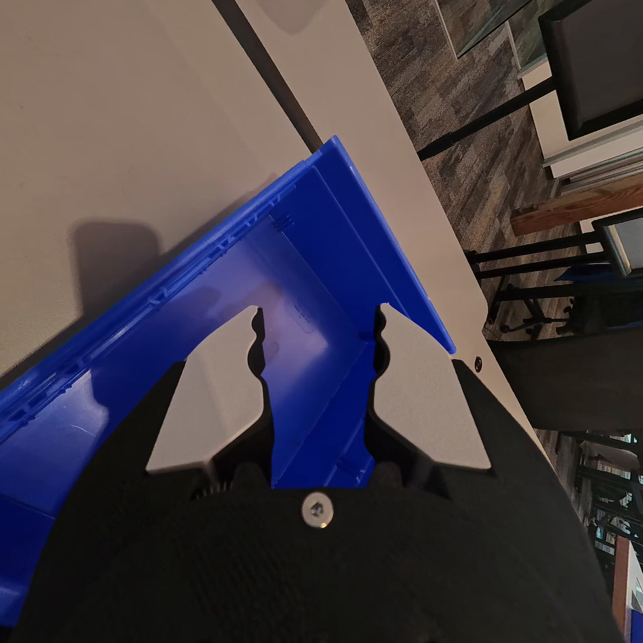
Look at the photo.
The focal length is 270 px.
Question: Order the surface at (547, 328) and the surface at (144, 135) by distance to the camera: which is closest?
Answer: The surface at (144, 135).

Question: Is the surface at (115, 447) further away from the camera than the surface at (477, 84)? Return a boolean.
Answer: False

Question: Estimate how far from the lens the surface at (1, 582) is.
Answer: 12.1 cm.

